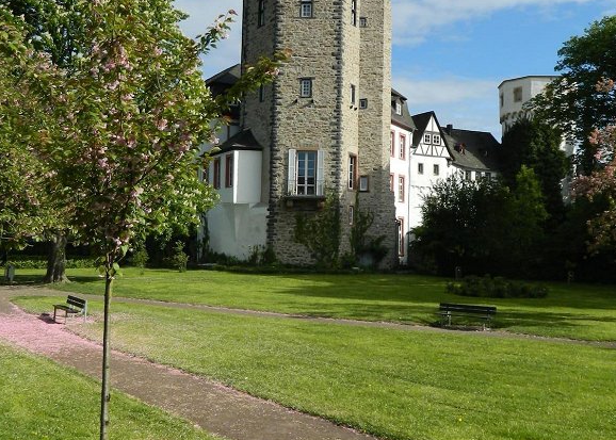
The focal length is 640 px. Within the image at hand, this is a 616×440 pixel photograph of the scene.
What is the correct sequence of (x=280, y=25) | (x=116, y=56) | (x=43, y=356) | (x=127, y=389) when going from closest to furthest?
(x=116, y=56)
(x=127, y=389)
(x=43, y=356)
(x=280, y=25)

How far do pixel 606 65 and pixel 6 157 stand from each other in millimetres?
36493

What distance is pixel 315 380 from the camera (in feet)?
37.7

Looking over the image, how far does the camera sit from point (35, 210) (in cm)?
1628

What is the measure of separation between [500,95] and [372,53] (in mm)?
39191

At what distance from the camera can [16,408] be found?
9391mm

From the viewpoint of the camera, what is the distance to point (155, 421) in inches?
353

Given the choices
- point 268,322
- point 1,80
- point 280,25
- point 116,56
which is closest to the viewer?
point 116,56

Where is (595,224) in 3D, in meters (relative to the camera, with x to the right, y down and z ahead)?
(10.50, 0.15, 23.80)

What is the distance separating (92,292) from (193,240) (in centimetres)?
1934

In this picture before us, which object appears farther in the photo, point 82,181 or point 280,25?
point 280,25

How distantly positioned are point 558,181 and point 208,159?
6015cm

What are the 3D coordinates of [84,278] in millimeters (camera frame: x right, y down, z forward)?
(-11371, 2984, 32723)

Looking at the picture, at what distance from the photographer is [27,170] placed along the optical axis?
15.7 meters

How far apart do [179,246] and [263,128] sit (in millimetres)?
9337

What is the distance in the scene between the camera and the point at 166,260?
140 ft

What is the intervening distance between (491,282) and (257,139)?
1819 centimetres

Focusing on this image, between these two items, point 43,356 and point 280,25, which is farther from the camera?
point 280,25

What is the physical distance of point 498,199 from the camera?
40705 mm

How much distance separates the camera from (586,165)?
4230 centimetres

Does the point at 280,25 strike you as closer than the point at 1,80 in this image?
No

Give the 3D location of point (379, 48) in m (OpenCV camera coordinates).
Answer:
(4.81, -11.48, 42.99)

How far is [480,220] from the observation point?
41.4 m
